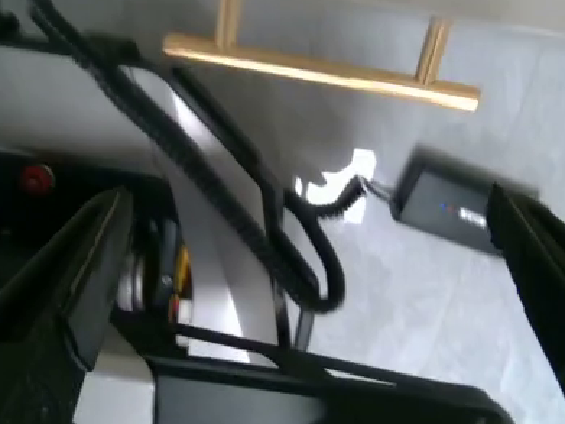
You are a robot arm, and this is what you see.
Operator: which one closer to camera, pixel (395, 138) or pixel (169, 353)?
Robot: Pixel (169, 353).
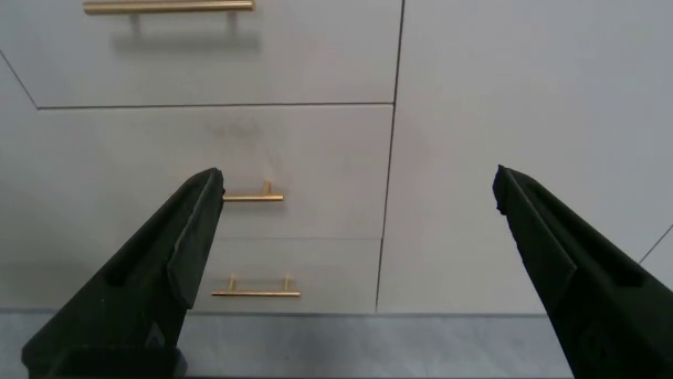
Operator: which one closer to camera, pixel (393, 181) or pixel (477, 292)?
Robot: Pixel (393, 181).
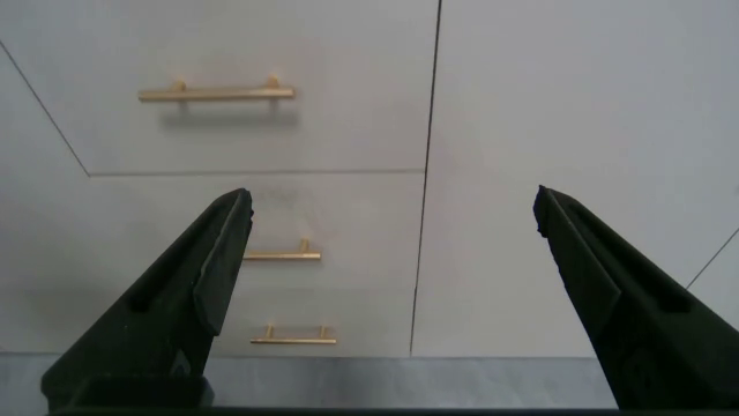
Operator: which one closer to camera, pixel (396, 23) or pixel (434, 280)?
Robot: Pixel (396, 23).
